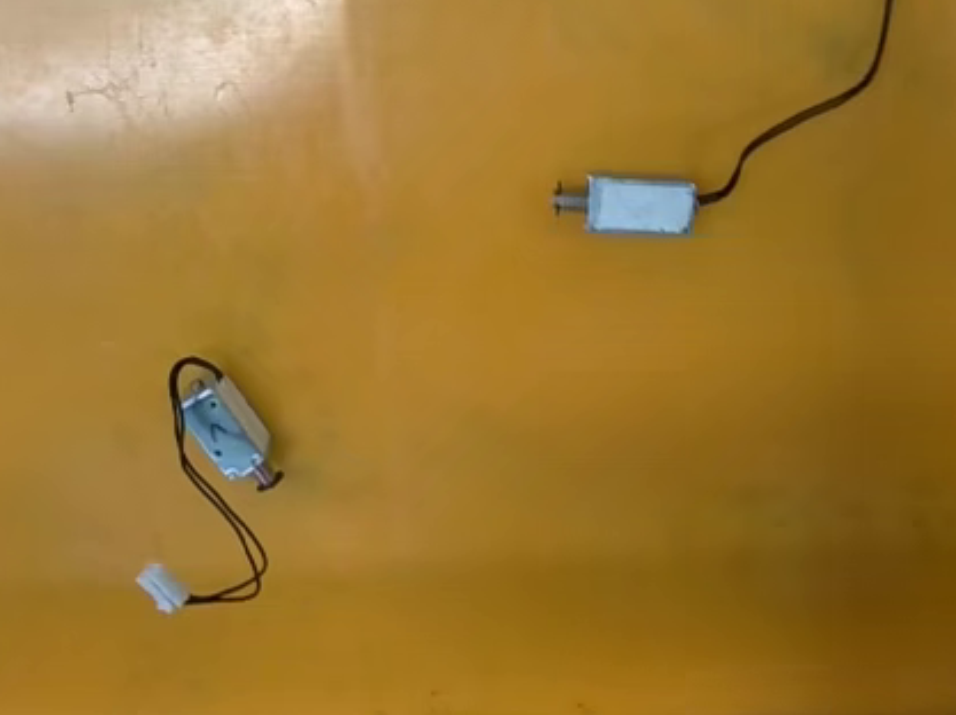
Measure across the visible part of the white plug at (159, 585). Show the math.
True span: about 1.3 cm
Opposite edges: (144, 570), (180, 606)
Apparent span = sqrt((180 - 144)^2 + (606 - 570)^2) = 51 px
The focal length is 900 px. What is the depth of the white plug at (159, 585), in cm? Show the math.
Distance = focal length * true span / apparent span = 900 * 1.3 / 51 = 22.9 cm
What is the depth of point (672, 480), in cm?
21.2
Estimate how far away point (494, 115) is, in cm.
18.5
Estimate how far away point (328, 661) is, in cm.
22.8
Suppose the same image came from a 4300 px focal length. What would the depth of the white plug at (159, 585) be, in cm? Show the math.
Distance = focal length * true span / apparent span = 4300 * 1.3 / 51 = 109.6 cm
